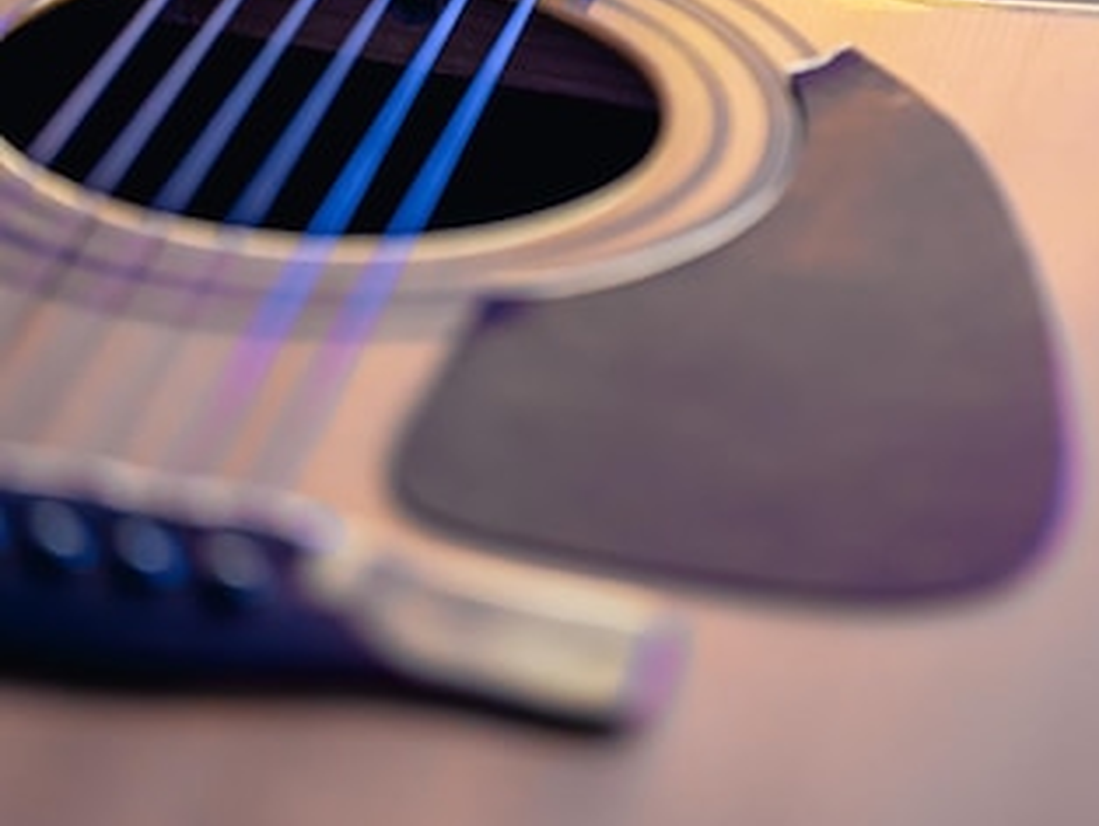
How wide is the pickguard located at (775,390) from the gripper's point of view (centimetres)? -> 8.7
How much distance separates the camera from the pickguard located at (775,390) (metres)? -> 0.528
